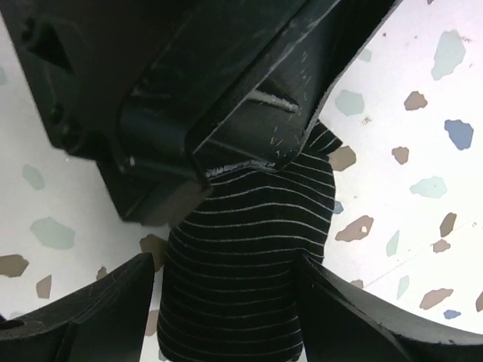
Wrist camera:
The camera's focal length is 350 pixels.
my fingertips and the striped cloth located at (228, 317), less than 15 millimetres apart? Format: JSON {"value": false}
